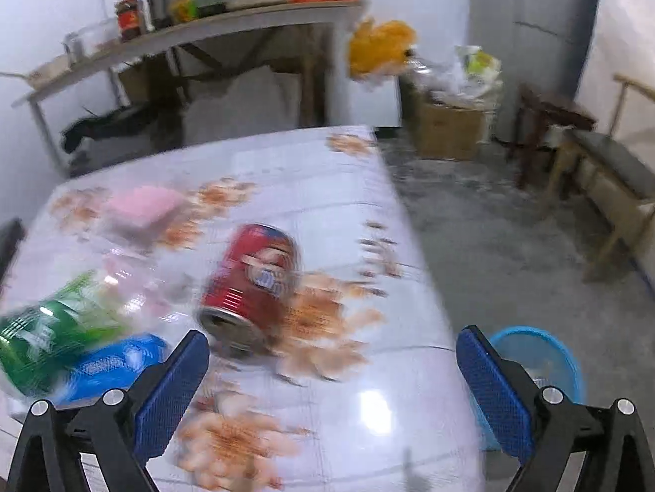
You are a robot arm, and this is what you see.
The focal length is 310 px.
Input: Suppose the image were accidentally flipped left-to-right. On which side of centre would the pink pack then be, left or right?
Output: Right
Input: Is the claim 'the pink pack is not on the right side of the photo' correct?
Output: Yes
